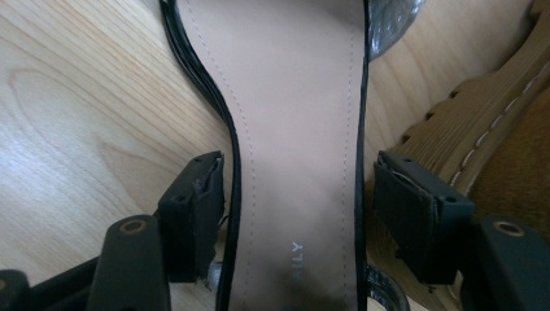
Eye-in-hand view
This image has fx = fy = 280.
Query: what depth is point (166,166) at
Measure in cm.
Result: 12.5 cm.
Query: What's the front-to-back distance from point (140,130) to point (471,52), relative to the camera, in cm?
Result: 2.4 cm.
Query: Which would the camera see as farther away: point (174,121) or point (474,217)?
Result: Point (174,121).
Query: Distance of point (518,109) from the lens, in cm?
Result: 9.8 cm.
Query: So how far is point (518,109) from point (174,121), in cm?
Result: 13.2 cm.
